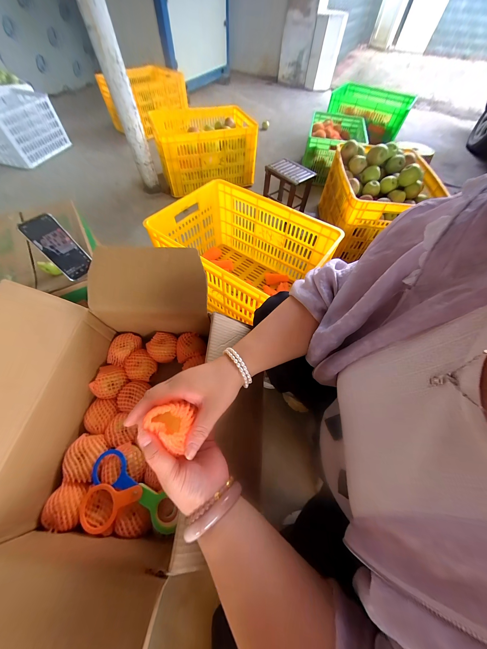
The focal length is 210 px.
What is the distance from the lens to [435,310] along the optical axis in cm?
17.5

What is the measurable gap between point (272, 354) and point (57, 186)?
75.20 inches

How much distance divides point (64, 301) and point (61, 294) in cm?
6.7

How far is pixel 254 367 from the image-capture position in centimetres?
29.9

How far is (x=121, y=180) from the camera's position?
144.2 cm

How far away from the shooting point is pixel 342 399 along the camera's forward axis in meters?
0.266

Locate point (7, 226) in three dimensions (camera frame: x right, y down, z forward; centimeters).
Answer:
(-73.2, -30.4, 64.6)

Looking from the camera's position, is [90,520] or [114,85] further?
[114,85]

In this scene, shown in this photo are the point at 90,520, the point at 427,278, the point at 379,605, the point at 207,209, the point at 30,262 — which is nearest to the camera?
the point at 379,605

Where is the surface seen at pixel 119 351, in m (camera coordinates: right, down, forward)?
(-0.337, 0.073, 0.567)

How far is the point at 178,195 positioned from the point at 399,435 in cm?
163.2

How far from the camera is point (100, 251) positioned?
0.487m

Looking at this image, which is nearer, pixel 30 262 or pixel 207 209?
pixel 30 262

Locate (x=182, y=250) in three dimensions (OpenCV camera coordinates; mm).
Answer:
(-139, -170, 478)

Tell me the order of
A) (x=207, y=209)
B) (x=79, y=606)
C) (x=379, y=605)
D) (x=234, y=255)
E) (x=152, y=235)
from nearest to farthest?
(x=379, y=605), (x=79, y=606), (x=152, y=235), (x=207, y=209), (x=234, y=255)

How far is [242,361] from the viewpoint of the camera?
0.934 ft

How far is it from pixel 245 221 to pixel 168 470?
0.983 m

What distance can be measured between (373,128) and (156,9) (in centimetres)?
176.0

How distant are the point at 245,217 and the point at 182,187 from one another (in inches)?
26.23

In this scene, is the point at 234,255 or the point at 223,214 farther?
the point at 234,255

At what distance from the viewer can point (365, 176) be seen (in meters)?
1.085

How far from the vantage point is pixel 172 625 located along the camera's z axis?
50.7 centimetres

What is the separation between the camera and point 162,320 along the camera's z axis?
534 millimetres
